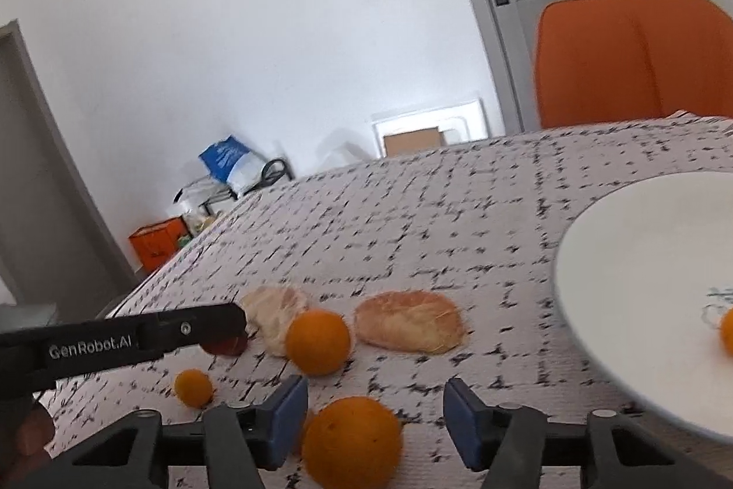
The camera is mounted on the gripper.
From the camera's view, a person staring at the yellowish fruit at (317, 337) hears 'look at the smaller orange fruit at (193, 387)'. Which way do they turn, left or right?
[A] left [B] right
A

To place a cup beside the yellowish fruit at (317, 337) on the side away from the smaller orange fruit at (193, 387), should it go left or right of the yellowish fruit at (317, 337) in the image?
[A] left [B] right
B

